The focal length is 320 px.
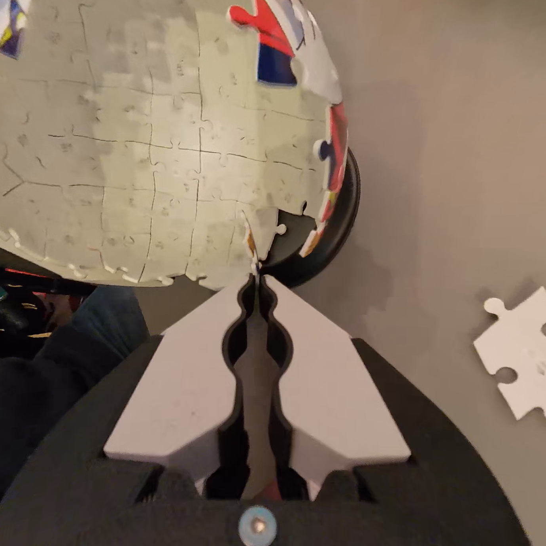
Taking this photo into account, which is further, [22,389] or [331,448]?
[22,389]

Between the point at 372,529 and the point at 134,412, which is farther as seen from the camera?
the point at 134,412

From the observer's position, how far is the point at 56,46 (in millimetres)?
117

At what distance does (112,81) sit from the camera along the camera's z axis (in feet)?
0.469

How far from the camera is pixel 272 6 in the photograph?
0.086 meters

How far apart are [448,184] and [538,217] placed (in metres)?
0.033

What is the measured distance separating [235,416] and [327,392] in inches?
0.91

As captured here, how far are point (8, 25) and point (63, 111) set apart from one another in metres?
0.069

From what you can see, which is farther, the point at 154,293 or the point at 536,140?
the point at 154,293

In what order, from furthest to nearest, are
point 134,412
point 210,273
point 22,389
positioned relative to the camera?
point 22,389 → point 210,273 → point 134,412

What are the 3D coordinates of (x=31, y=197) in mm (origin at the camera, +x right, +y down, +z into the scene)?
(-99, -30, 130)

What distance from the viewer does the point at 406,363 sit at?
13.0 cm

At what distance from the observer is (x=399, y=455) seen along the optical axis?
6.2cm

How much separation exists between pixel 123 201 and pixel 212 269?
6.1cm

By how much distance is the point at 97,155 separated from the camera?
162mm

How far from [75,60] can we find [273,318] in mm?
121

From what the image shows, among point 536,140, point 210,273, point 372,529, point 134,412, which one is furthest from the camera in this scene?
point 210,273

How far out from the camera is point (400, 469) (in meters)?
0.059

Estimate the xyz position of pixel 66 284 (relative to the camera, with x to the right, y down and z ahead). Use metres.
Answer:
(-0.432, 0.028, 0.644)

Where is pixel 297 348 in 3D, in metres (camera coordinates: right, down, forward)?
(0.007, 0.022, 0.090)

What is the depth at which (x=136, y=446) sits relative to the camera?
0.197 feet

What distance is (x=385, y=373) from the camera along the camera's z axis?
0.082 meters
